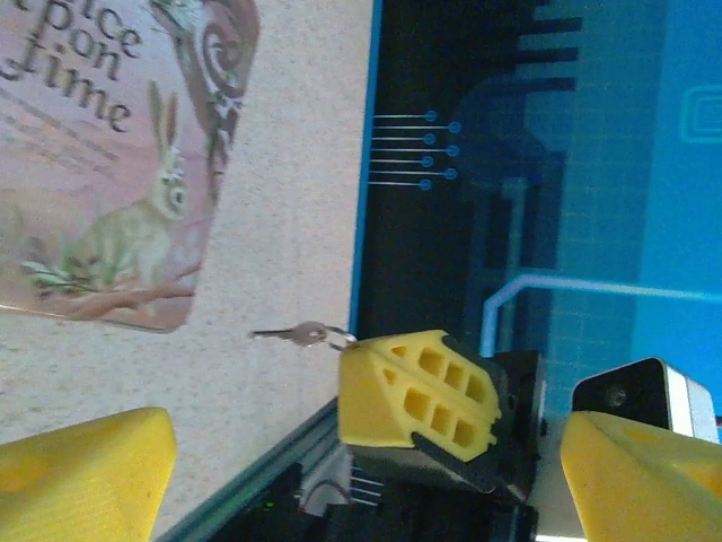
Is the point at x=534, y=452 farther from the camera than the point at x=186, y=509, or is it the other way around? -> The point at x=186, y=509
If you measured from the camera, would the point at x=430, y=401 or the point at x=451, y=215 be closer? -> The point at x=430, y=401
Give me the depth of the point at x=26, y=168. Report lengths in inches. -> 5.1 inches
